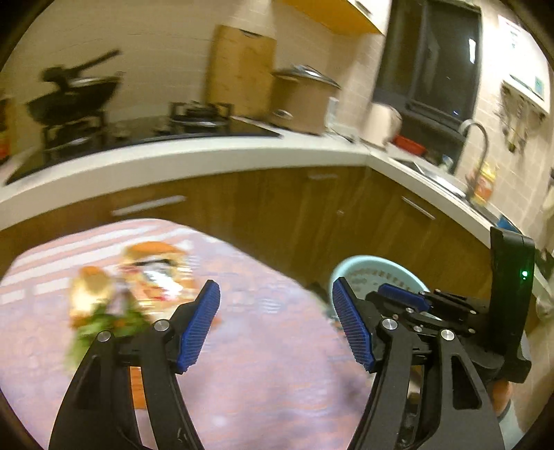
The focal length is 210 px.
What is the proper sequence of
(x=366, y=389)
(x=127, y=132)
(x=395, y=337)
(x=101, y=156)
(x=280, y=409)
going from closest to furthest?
(x=395, y=337), (x=280, y=409), (x=366, y=389), (x=101, y=156), (x=127, y=132)

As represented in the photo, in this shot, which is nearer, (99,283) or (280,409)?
(280,409)

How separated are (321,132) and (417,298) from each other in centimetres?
70.6

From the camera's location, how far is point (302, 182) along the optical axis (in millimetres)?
596

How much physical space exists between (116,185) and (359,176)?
0.785 m

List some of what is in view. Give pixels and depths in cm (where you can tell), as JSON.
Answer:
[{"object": "black pan", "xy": [72, 100]}, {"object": "pink flowered cloth", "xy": [262, 373], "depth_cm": 17.9}, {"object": "orange snack wrapper", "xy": [155, 273], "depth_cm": 20.1}, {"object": "curved white countertop", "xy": [207, 155], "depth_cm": 36.0}, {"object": "rice cooker", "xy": [301, 100], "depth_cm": 62.7}, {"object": "green-and-orange wrapper", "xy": [100, 311]}]

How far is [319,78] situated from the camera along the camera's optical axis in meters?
0.581

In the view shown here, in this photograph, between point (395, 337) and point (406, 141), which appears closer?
point (395, 337)

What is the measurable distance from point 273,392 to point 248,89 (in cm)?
103.1

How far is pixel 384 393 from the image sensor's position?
0.144 ft

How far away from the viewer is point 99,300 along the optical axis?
0.172m

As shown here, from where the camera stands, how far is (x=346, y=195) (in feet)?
2.617

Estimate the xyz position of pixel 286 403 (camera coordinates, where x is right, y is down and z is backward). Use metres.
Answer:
(0.009, 0.169, -0.155)

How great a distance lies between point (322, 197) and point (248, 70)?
0.674 m

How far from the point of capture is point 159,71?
0.567m

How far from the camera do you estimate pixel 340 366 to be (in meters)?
0.198

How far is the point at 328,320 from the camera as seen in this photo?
25.1 centimetres

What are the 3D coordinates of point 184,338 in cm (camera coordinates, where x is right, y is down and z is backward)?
(-3.7, 4.3, -7.1)
